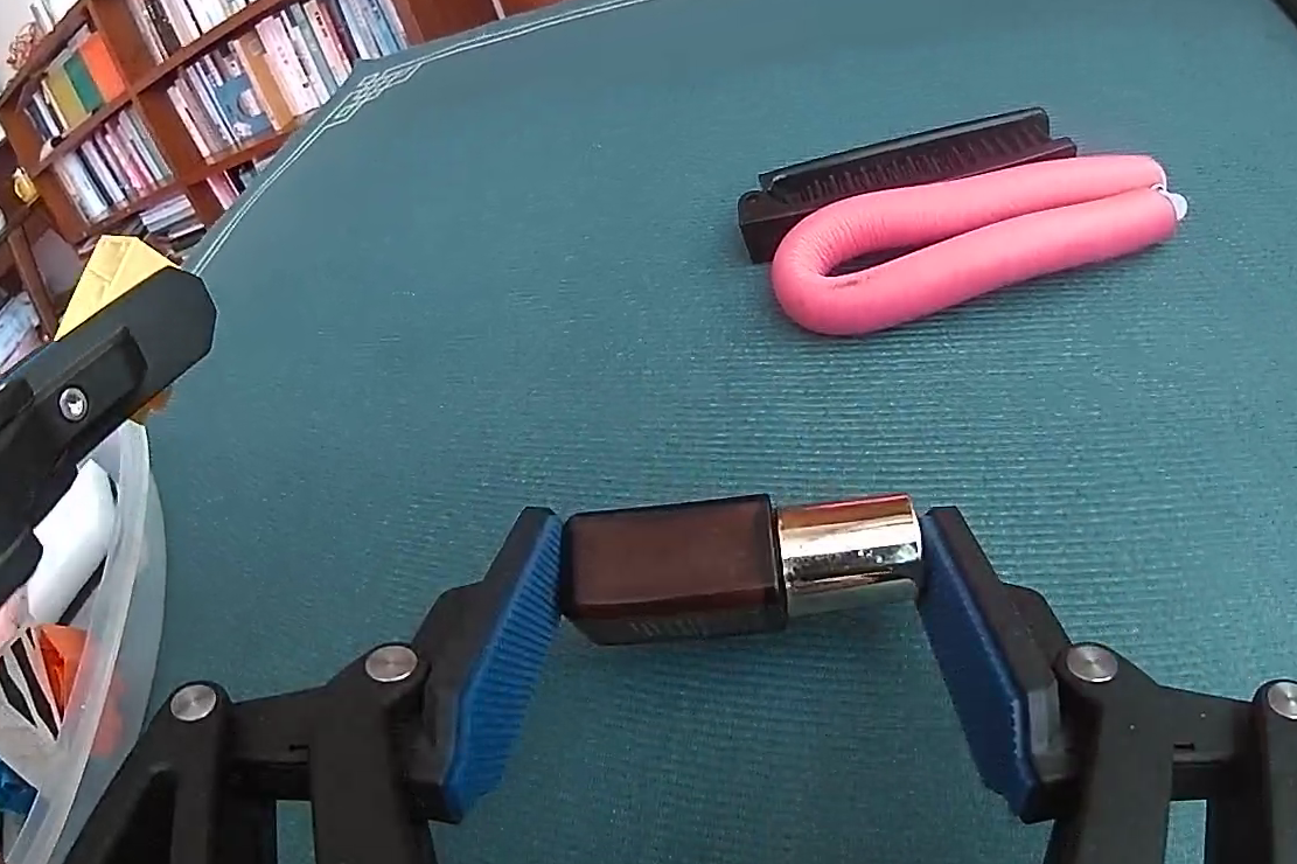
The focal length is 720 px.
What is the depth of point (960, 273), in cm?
16.2
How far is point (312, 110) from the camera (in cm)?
113.8
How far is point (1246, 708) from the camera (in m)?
0.064
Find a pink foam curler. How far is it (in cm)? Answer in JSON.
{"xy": [995, 229], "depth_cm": 16.4}
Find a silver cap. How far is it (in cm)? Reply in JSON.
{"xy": [839, 550], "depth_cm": 10.8}
